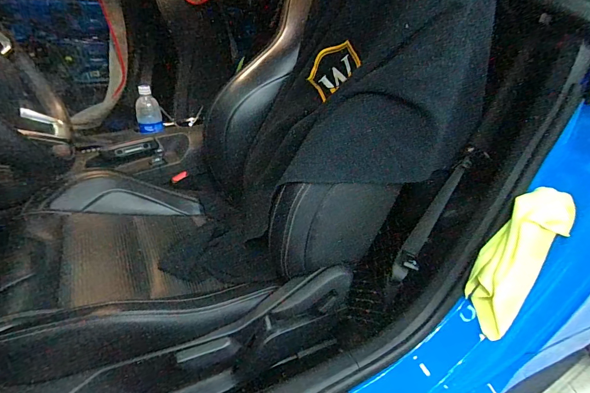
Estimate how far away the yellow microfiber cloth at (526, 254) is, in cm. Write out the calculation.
Endpoints: (570, 194), (481, 332)
Actual span ≈ 30.6 cm
Span in the image = √((570 - 481)² + (332 - 194)²) = 164 px
Focal length ≈ 350 px
Distance from the camera = focal length × actual span / span in the image = 350 × 30.6 / 164 = 65.3 cm
